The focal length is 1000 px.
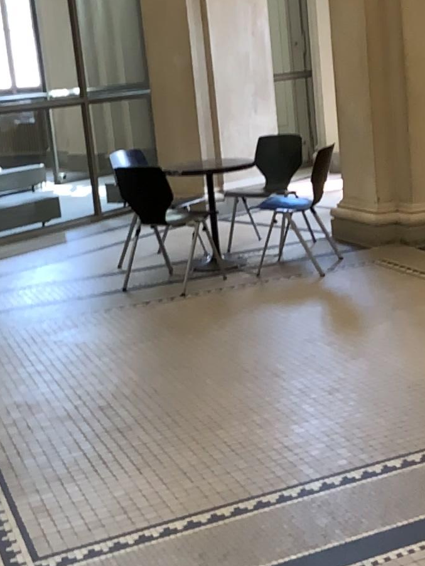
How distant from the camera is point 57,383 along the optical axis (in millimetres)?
4709

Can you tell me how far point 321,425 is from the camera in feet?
12.7

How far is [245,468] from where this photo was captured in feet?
11.7

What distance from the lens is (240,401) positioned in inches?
166

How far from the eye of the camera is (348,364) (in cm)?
452

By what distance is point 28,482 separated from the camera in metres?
3.62

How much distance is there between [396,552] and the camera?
2850mm
